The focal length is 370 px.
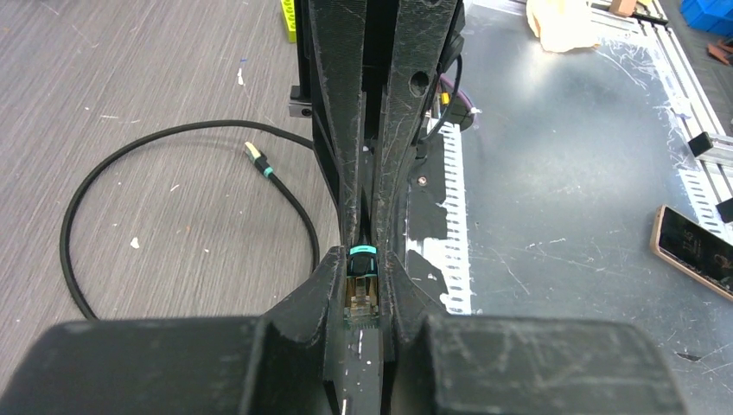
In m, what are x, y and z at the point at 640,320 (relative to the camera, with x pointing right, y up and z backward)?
(0.300, -0.121, -0.403)

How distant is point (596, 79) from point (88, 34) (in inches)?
28.54

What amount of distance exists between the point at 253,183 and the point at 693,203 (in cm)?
58.2

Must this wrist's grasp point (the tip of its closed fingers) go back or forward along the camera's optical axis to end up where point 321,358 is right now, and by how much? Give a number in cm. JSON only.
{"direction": "back", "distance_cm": 8.1}

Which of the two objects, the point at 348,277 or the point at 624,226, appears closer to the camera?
the point at 348,277

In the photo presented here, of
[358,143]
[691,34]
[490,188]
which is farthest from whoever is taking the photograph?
[691,34]

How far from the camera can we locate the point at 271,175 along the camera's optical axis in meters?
0.390

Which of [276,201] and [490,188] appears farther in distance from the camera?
[490,188]

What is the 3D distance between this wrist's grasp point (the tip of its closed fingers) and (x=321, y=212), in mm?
246

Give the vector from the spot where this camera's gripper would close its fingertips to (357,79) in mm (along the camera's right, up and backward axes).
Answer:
(-1, 70, -2)

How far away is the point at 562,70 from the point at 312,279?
2.095ft

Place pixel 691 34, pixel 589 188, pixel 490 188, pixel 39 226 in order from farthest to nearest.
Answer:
pixel 691 34, pixel 589 188, pixel 490 188, pixel 39 226

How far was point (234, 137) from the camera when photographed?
0.413m

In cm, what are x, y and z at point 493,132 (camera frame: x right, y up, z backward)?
(17.0, 10.3, -49.5)

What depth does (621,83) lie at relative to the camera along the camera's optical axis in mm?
612

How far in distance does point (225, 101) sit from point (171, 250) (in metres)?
0.188

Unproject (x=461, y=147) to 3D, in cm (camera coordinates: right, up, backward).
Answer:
(12.0, 7.9, -47.1)

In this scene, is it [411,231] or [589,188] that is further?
[589,188]

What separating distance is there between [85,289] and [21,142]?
172mm

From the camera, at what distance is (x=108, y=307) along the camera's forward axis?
1.012 ft

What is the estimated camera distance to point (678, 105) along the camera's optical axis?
0.618 meters

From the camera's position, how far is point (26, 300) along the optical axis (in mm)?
298

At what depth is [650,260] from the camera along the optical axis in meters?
0.446

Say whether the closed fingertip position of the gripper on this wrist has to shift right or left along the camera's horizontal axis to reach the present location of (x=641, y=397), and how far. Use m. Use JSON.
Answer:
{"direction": "right", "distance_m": 0.024}

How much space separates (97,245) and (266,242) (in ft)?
0.481

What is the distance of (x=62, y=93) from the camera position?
0.393 meters

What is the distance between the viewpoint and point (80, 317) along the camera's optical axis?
301mm
